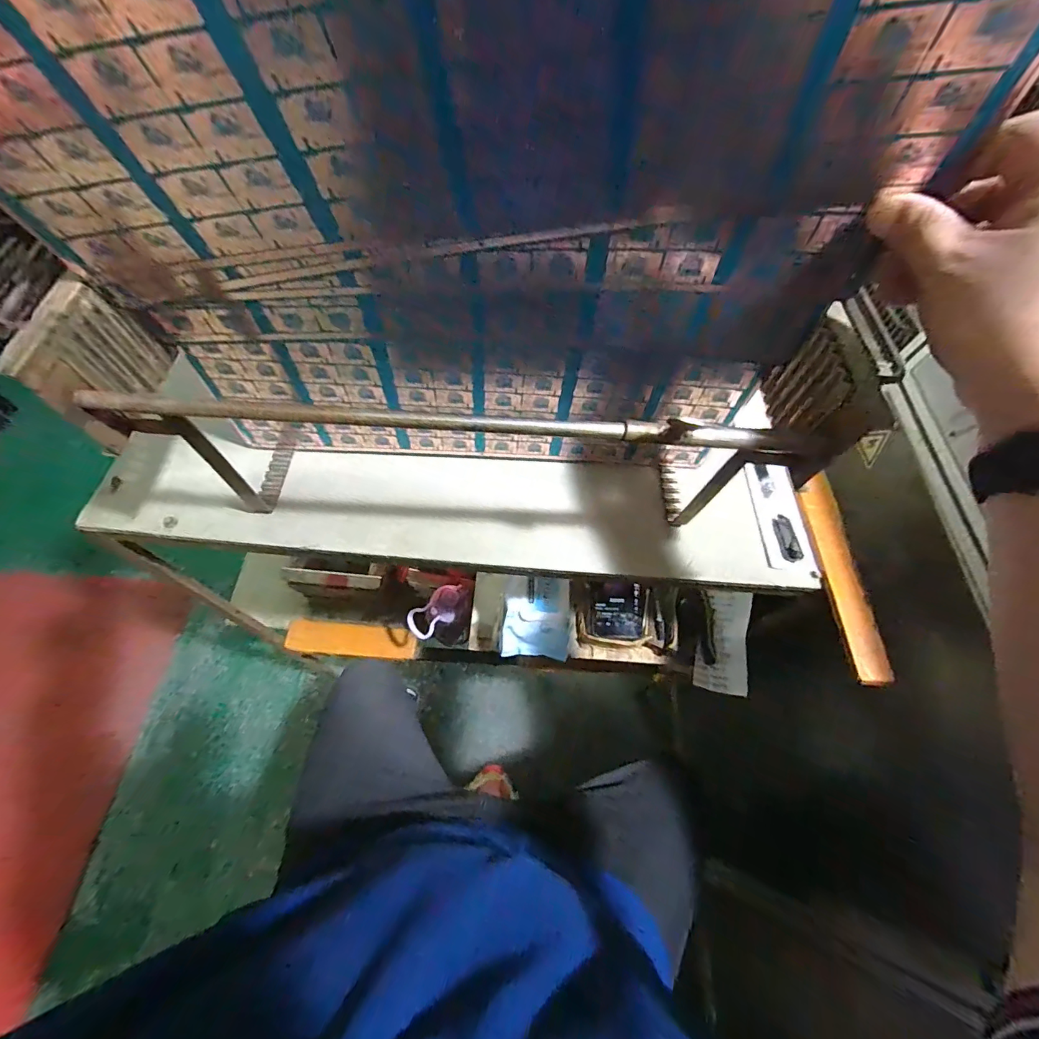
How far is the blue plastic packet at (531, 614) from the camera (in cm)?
59.1
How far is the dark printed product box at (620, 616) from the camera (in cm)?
64.8
